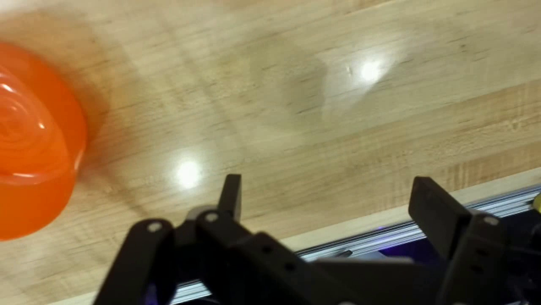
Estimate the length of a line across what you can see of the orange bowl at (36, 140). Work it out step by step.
Physical span ≈ 10.5 cm
Opposite edges: (44, 61), (44, 226)
Span in pixels = 226 - 61 = 165 px
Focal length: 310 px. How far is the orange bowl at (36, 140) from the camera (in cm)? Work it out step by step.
Distance from the camera = focal length * physical span / span in pixels = 310 * 10.5 / 165 = 19.7 cm
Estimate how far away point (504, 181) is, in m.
0.253
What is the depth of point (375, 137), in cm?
22.3
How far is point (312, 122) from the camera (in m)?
0.212
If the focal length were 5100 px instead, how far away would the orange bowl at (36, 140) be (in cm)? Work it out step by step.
Distance from the camera = focal length * physical span / span in pixels = 5100 * 10.5 / 165 = 324.5 cm
